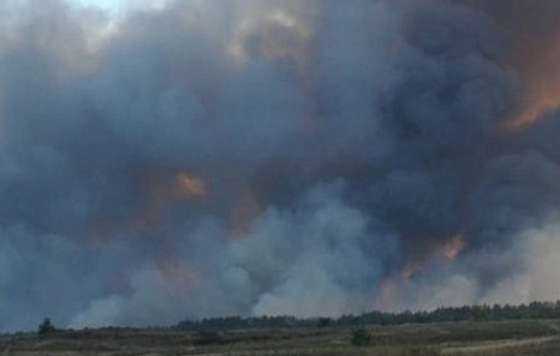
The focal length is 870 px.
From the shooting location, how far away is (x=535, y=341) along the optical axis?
72.5 metres

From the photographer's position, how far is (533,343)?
67.6 meters

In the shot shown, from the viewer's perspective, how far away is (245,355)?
261 ft

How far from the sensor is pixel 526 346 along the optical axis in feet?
208

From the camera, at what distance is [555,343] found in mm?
64551

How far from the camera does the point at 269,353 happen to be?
79505 millimetres

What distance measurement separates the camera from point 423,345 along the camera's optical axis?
258 ft

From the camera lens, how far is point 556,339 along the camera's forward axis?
7144 cm

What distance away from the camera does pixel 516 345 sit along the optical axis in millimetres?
67217

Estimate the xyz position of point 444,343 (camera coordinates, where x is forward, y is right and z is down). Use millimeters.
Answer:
(80146, 14806, 14988)
